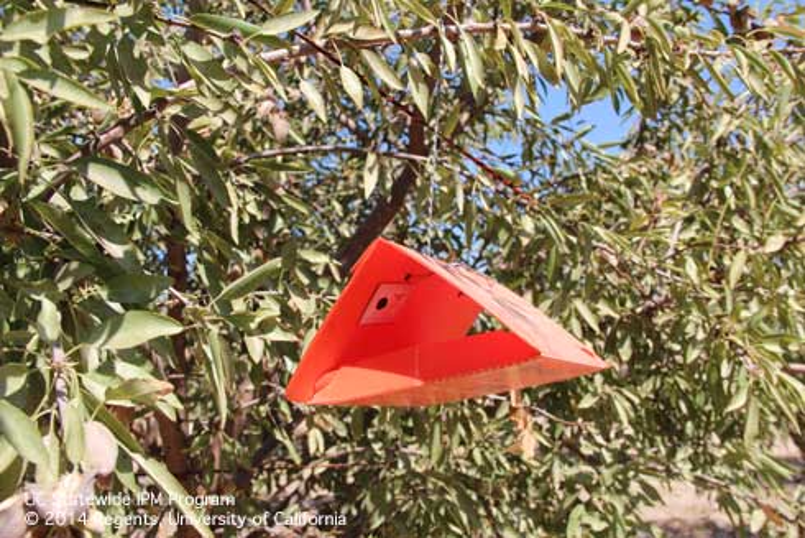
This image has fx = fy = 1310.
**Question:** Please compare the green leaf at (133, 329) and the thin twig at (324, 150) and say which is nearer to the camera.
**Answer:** The green leaf is nearer.

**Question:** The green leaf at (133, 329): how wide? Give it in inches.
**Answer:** That'd be about 0.9 in.

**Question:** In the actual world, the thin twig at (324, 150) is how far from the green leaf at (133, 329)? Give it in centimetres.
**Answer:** It comes to 57.1 cm.

